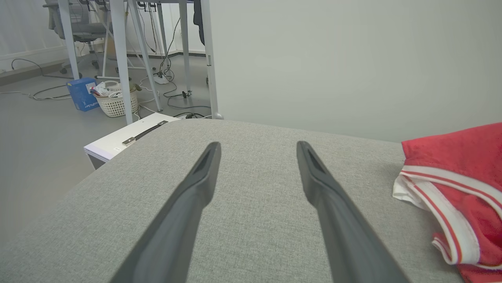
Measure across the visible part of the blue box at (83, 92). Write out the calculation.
True span ≈ 20.8 cm
Opposite edges: (80, 79), (88, 109)
Span in the image = √((88 - 80)² + (109 - 79)²) = 31 px
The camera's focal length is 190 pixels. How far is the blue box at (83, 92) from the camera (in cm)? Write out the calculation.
Depth = focal length × true span / span in the image = 190 × 20.8 / 31 = 127.5 cm
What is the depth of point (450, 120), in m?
0.511
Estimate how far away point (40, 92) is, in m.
1.669
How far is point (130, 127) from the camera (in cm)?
79.6
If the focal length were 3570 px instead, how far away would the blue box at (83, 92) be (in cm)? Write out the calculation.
Depth = focal length × true span / span in the image = 3570 × 20.8 / 31 = 2395.4 cm
